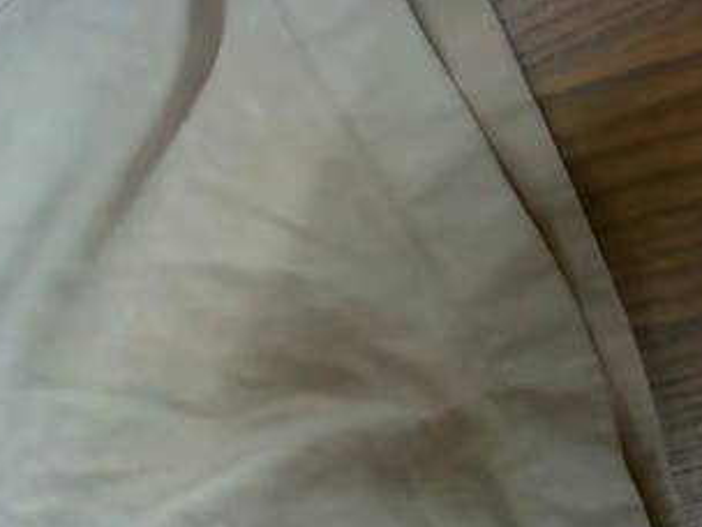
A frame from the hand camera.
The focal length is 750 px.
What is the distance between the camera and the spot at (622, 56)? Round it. roughly 8 inches
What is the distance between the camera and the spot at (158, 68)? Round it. roughly 8 inches
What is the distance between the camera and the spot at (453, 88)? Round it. roughly 8 inches
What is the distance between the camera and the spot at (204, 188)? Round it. roughly 9 inches
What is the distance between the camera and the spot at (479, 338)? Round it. roughly 9 inches
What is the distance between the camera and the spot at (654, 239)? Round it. roughly 8 inches
